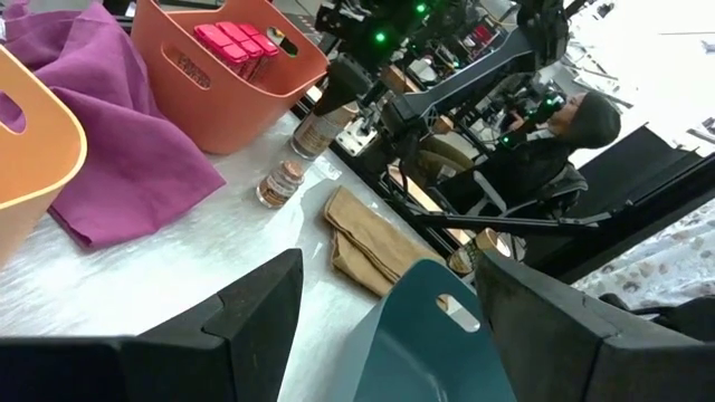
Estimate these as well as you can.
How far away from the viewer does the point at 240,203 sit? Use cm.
43.0 cm

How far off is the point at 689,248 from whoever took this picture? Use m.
2.402 m

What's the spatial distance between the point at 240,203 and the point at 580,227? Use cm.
54.8 cm

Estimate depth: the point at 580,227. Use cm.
61.1 cm

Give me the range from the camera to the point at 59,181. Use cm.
17.9 cm

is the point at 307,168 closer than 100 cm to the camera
yes

